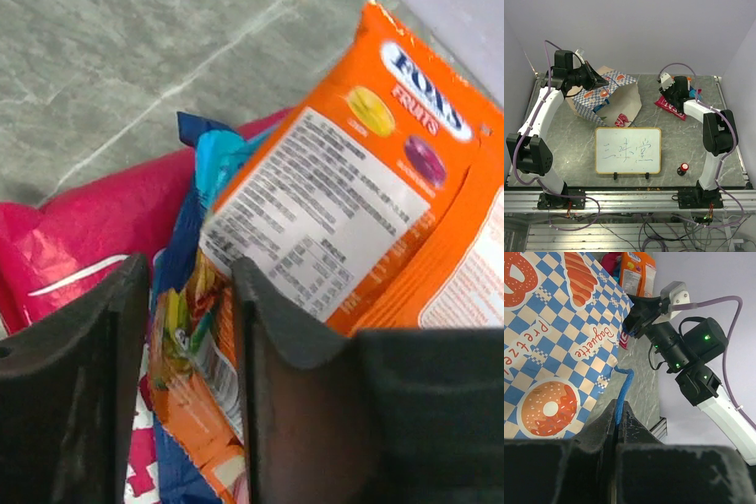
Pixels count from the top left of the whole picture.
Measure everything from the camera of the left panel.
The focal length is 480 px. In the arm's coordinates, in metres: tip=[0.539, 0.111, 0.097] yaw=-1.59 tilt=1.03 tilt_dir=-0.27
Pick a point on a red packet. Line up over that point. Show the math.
Red packet: at (71, 234)
Where the gripper would land: (199, 260)
Error right in the image ≈ -0.034 m
Error up in the image ≈ 0.008 m
Image right, in the arm's axes = (cos(yaw), sin(yaw)) = (cos(-1.59), sin(-1.59)) = (-0.019, -1.000)
Image up, in the arm's axes = (-sin(yaw), cos(yaw)) = (1.000, -0.019)
Move = error right * image right + error up * image up = -0.034 * (-0.019, -1.000) + 0.008 * (1.000, -0.019) = (0.009, 0.034) m
Goal = tip + move = (0.539, 0.111) + (0.009, 0.034) = (0.548, 0.145) m
Length of the move = sqrt(0.009^2 + 0.034^2) = 0.035 m
Lined up already (within 0.02 m)? 0.035 >= 0.02, so no
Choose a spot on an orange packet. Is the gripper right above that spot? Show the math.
Orange packet: at (398, 196)
Where the gripper would land: (199, 260)
Error right in the image ≈ 0.053 m
Error up in the image ≈ 0.020 m
Image right, in the arm's axes = (cos(yaw), sin(yaw)) = (cos(-1.59), sin(-1.59)) = (-0.019, -1.000)
Image up, in the arm's axes = (-sin(yaw), cos(yaw)) = (1.000, -0.019)
Move = error right * image right + error up * image up = 0.053 * (-0.019, -1.000) + 0.020 * (1.000, -0.019) = (0.019, -0.053) m
Goal = tip + move = (0.539, 0.111) + (0.019, -0.053) = (0.558, 0.058) m
Length of the move = sqrt(0.019^2 + (-0.053)^2) = 0.056 m
Lined up (within 0.02 m)? 0.056 >= 0.02, so no
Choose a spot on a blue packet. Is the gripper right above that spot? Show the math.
Blue packet: at (205, 161)
Where the gripper would land: (199, 260)
Error right in the image ≈ 0.002 m
Error up in the image ≈ 0.032 m
Image right, in the arm's axes = (cos(yaw), sin(yaw)) = (cos(-1.59), sin(-1.59)) = (-0.019, -1.000)
Image up, in the arm's axes = (-sin(yaw), cos(yaw)) = (1.000, -0.019)
Move = error right * image right + error up * image up = 0.002 * (-0.019, -1.000) + 0.032 * (1.000, -0.019) = (0.032, -0.003) m
Goal = tip + move = (0.539, 0.111) + (0.032, -0.003) = (0.571, 0.108) m
Length of the move = sqrt(0.032^2 + (-0.003)^2) = 0.032 m
Lined up (within 0.02 m)? 0.032 >= 0.02, so no
